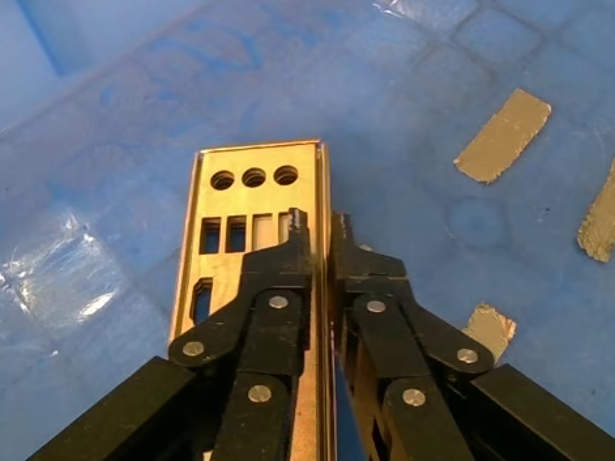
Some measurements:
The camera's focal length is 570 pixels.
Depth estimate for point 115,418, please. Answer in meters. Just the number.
0.087
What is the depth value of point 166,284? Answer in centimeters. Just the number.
19.8
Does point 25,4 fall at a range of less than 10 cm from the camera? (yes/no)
no
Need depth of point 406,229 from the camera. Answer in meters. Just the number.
0.206
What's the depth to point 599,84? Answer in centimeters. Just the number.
24.1
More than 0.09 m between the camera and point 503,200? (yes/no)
yes
